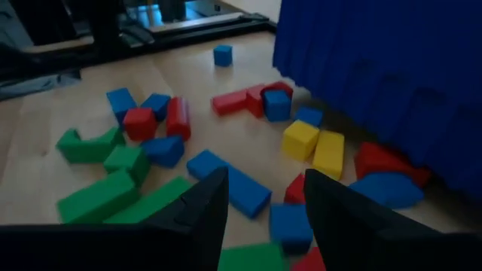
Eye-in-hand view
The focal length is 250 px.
To carry something from the green block at [102, 199] over to the small yellow block at [300, 134], which direction in the camera image does the arm travel, right or left?
right
From the camera's angle, does the small yellow block at [300, 134] head right if it's pushed at the green block at [102, 199]?
no
